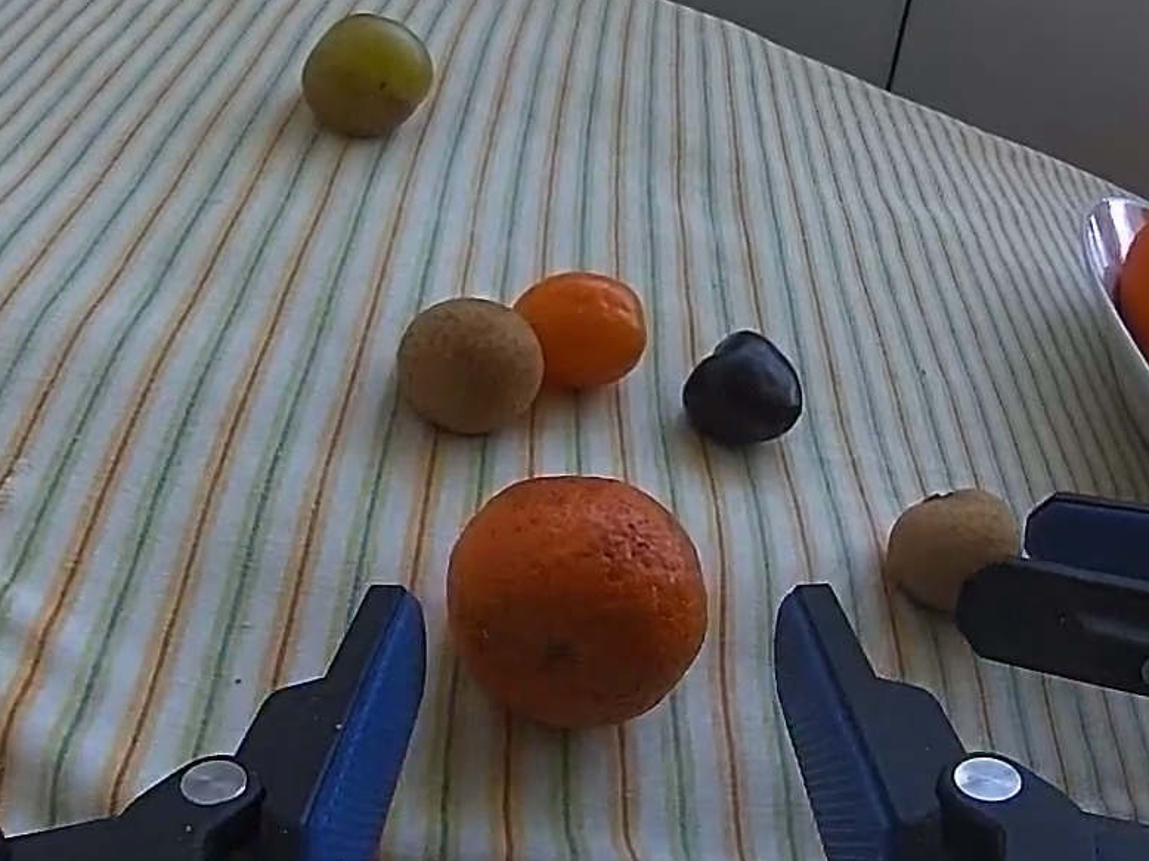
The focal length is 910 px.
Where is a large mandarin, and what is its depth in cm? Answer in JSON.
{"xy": [576, 619], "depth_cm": 11.8}
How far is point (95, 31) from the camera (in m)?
0.224
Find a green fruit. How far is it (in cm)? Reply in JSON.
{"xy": [365, 73], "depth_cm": 21.4}
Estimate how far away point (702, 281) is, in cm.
23.0
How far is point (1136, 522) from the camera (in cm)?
16.3
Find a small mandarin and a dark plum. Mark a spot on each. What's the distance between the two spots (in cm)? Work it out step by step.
Small mandarin: pixel (584, 328), depth ≈ 18.2 cm
Dark plum: pixel (742, 390), depth ≈ 18.4 cm
Difference in the image plane ≈ 3.4 cm
Depth difference = 18.4 - 18.2 = 0.2 cm
Total distance = √(difference in the image plane² + depth difference²) = √(3.4² + 0.2²) = 3.4 cm
